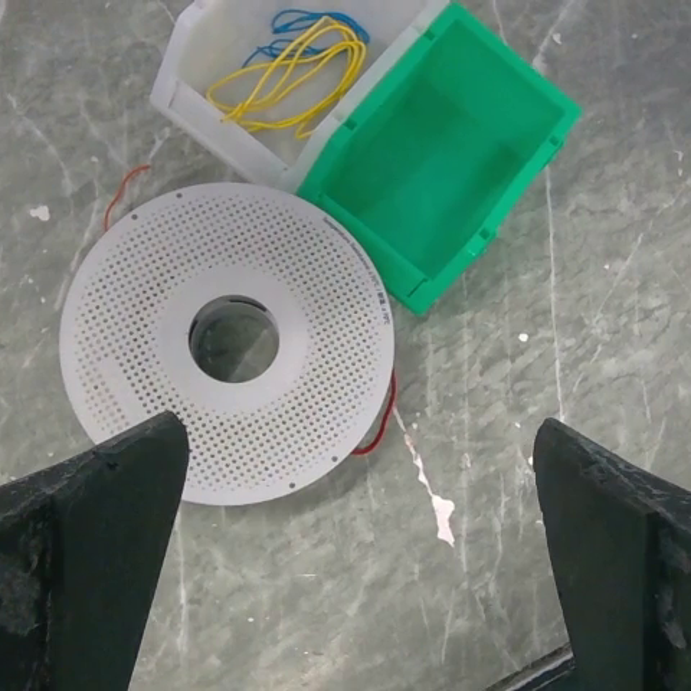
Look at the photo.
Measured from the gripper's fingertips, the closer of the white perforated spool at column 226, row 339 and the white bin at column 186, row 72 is the white perforated spool.
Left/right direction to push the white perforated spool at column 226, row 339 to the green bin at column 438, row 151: right.
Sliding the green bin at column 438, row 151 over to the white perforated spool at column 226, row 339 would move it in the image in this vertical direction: down.
